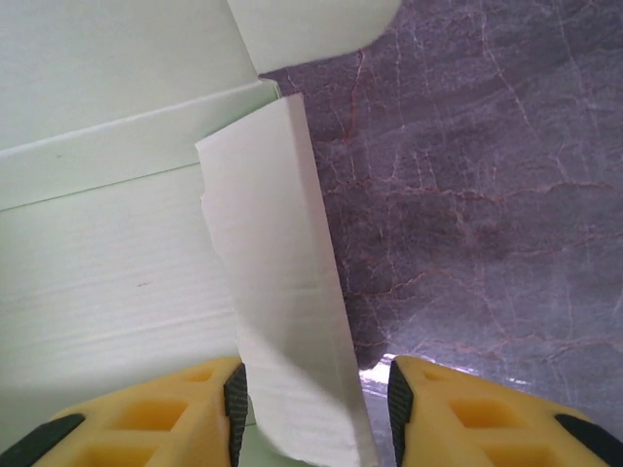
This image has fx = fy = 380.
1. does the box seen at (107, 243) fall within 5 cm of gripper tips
no
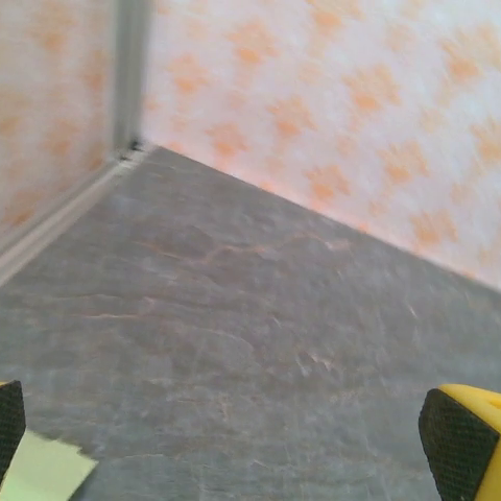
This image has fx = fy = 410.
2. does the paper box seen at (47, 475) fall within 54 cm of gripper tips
yes
